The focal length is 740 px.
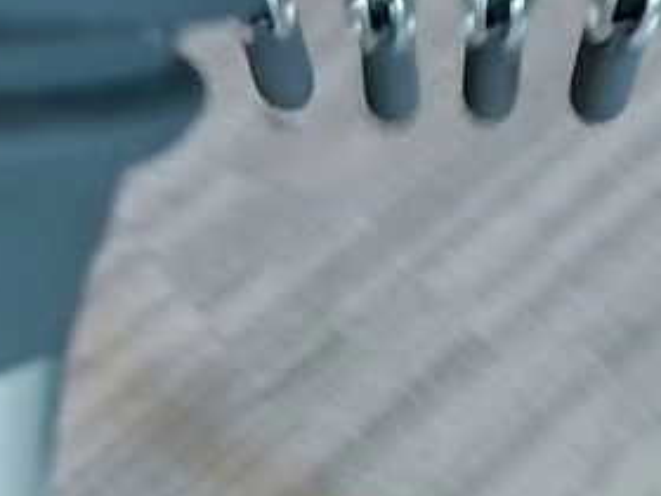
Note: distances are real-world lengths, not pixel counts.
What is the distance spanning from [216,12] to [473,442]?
20.50 inches

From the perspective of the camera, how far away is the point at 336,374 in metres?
0.577

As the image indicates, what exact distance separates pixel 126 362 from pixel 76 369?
4.0 cm

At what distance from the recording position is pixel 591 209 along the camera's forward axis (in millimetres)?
572

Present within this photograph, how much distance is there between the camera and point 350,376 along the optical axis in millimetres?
574

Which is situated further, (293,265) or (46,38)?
(293,265)

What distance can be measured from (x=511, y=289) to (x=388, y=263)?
99 mm

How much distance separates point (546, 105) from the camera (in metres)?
0.602

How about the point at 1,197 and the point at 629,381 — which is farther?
the point at 629,381

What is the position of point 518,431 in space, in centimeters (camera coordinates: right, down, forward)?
(13.9, 13.5, 54.4)

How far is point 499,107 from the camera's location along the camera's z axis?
0.610ft

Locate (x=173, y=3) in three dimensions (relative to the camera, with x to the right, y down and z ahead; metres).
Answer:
(-0.013, -0.020, 0.063)

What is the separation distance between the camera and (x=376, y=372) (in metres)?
0.572

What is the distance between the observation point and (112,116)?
6.5 centimetres

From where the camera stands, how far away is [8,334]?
0.074m

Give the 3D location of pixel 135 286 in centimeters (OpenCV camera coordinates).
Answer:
(-15.4, 3.1, 62.5)

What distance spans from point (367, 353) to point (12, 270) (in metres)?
0.515

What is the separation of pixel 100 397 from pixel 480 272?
30.9 cm

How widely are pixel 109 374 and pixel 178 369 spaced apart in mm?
54

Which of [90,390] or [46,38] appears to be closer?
[46,38]

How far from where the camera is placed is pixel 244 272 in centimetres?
61.1
